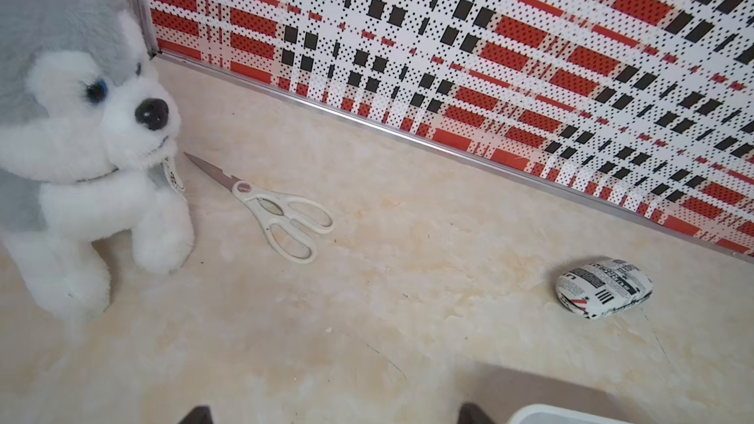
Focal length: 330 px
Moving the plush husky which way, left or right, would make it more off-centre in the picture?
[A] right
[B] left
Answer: [B]
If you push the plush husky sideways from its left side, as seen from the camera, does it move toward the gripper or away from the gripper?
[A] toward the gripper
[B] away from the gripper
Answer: [A]
